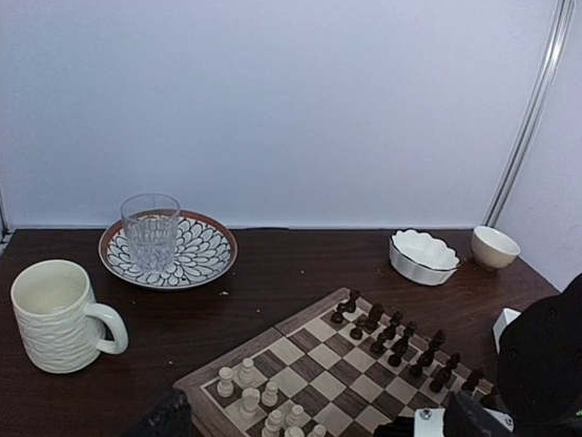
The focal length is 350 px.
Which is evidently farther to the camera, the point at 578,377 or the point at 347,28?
the point at 347,28

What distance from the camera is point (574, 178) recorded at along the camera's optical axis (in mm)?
677

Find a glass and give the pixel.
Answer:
(150, 230)

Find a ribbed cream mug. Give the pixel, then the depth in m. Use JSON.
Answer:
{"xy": [59, 314], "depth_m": 0.281}

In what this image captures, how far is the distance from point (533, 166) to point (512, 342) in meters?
0.886

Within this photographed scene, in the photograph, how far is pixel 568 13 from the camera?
0.622m

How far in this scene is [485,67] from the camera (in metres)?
0.677

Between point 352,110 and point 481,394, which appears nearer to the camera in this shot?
point 481,394

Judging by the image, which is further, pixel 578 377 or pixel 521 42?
pixel 521 42

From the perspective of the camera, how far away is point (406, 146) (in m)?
0.717

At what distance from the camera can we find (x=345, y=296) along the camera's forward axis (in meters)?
0.484

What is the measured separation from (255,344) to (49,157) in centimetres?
45.9

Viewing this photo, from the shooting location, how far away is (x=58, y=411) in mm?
265

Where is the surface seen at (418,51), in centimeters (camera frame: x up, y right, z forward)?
(33.3, 24.8, 61.7)

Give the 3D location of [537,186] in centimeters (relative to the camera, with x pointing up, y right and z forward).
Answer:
(9.2, 65.7, 78.5)

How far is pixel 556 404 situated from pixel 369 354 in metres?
0.309

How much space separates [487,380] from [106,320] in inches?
18.84

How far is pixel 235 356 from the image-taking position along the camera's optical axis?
35.8 cm

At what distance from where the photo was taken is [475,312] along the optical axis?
1.768 ft

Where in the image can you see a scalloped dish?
[423,256]

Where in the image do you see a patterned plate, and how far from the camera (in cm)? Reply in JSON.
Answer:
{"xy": [206, 251], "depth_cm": 54.4}

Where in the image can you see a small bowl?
[494, 246]
